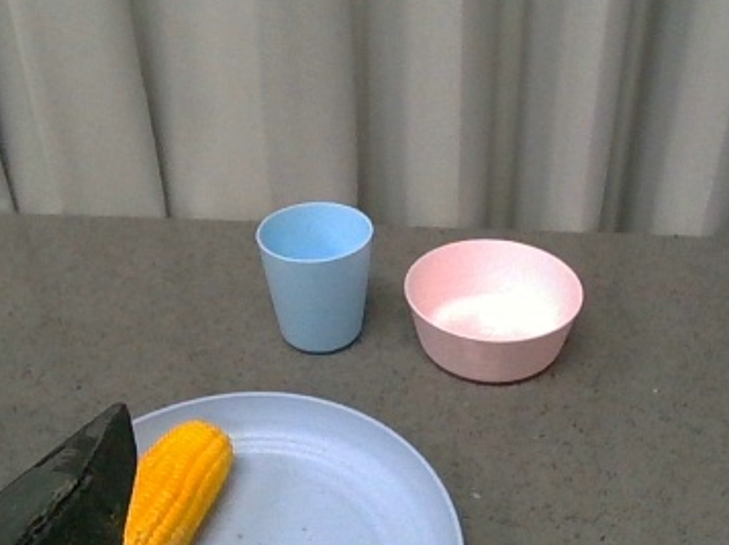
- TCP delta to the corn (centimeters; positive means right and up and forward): [-11.1, -23.6, +22.0]
